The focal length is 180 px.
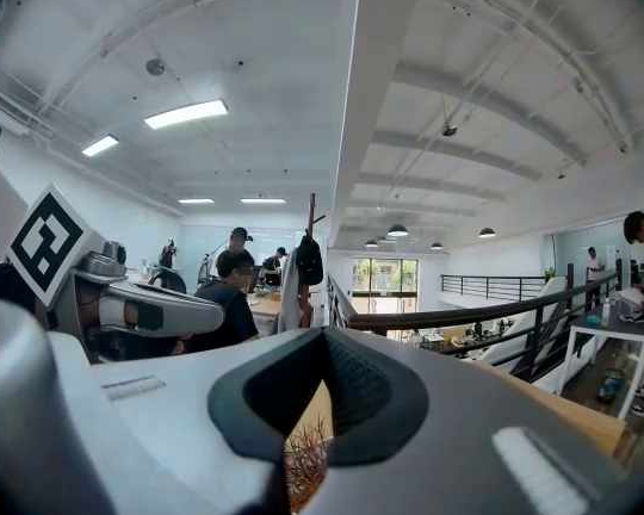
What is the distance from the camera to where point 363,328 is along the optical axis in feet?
2.738

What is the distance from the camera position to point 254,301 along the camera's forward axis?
2.069 m

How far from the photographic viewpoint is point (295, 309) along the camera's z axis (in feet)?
3.369

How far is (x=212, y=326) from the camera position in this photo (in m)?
0.154

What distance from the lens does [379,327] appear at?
83.0 centimetres
